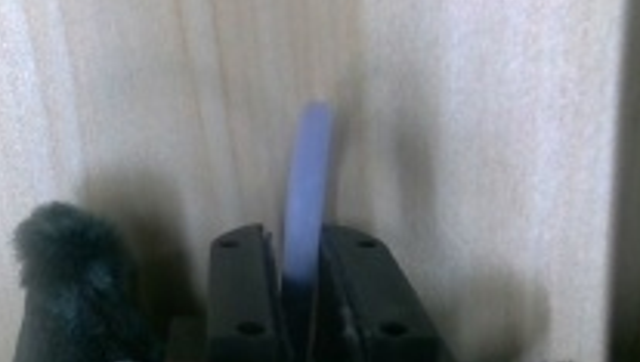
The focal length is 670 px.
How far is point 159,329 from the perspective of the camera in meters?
0.099

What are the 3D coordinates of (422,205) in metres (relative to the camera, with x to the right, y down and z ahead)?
(0.016, 0.004, 0.109)

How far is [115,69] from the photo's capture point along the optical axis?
0.106 meters

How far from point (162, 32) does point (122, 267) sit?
37 mm

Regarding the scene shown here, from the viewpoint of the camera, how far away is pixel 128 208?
11.1cm

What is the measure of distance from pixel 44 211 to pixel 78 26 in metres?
0.031

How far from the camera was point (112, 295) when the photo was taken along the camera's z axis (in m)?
0.089

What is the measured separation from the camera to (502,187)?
4.24 inches

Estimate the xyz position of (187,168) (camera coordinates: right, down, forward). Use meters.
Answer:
(-0.022, -0.002, 0.109)

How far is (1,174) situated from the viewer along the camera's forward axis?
4.36 inches

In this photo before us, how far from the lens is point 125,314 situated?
0.090 m

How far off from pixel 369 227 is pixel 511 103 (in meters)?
0.028

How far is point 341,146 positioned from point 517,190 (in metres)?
0.028

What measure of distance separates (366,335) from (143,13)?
0.202 ft

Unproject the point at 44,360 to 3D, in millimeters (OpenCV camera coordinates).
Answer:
(-38, 25, 87)

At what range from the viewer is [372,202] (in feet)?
0.357

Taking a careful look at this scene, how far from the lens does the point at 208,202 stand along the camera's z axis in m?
0.110

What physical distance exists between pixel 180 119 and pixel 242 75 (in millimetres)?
12
